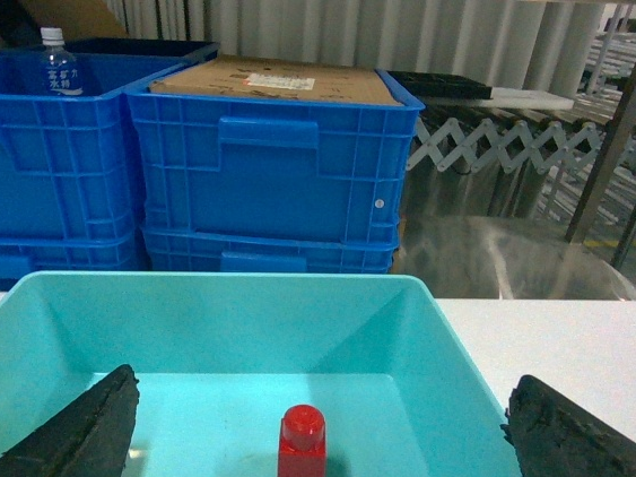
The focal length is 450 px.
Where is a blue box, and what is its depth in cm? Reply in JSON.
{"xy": [217, 317], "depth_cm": 37.7}
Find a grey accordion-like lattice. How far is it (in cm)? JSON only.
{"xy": [489, 146], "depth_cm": 122.6}
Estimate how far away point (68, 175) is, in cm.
47.3
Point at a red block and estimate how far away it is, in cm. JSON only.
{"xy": [302, 450], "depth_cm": 28.4}
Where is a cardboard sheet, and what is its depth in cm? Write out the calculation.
Location: (281, 83)
Edges: (175, 73), (384, 85)
Apparent size = √((384 − 175)² + (85 − 73)²) = 209 px
Physical size ≈ 29.4 cm
Distance = focal length × physical size / apparent size = 450 × 29.4 / 209 = 63.3 cm
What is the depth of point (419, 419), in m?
0.339
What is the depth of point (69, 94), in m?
0.730
